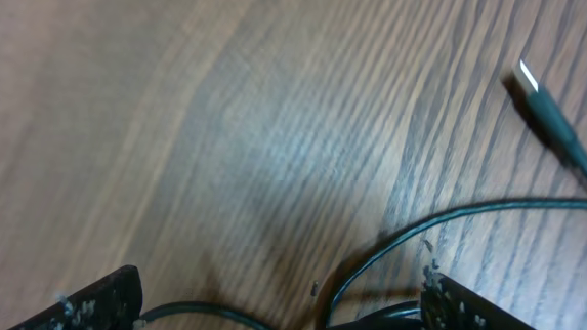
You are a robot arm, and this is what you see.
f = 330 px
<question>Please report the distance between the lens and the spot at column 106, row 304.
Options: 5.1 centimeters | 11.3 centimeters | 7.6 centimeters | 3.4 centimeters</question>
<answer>7.6 centimeters</answer>
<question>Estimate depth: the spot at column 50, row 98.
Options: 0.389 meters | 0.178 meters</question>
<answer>0.178 meters</answer>
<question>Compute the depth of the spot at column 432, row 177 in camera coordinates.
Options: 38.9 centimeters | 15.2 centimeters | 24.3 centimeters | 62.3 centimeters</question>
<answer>15.2 centimeters</answer>
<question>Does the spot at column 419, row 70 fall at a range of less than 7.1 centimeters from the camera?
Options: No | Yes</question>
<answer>No</answer>
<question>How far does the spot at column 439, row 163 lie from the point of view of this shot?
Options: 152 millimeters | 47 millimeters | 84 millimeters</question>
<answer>152 millimeters</answer>
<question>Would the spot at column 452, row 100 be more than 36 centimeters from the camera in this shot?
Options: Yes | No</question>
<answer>No</answer>
